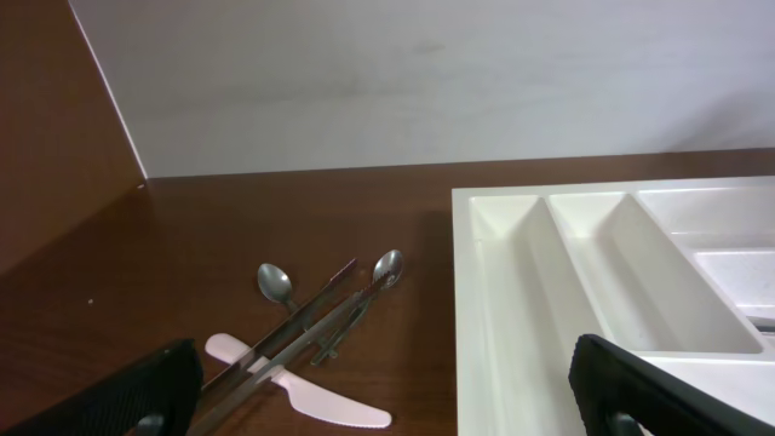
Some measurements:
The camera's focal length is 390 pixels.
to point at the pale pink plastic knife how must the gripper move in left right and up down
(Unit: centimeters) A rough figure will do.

5 left, 16 down

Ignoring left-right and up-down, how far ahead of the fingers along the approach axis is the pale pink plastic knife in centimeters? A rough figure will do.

12

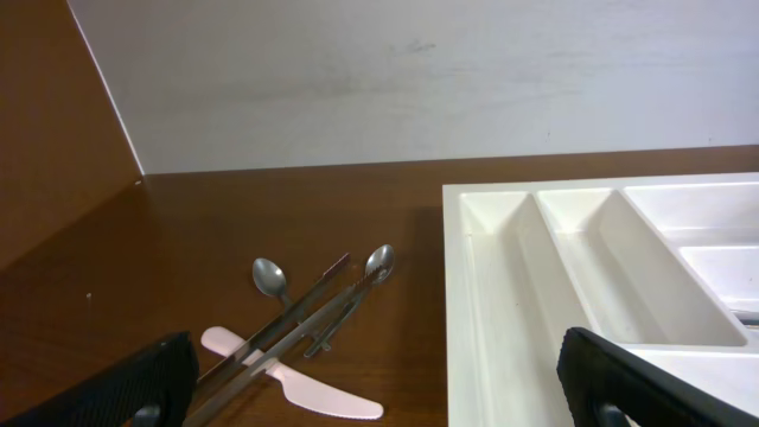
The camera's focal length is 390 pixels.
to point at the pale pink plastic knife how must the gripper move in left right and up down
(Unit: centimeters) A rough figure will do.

5 left, 16 down

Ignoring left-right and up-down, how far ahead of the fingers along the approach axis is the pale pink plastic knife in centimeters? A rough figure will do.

12

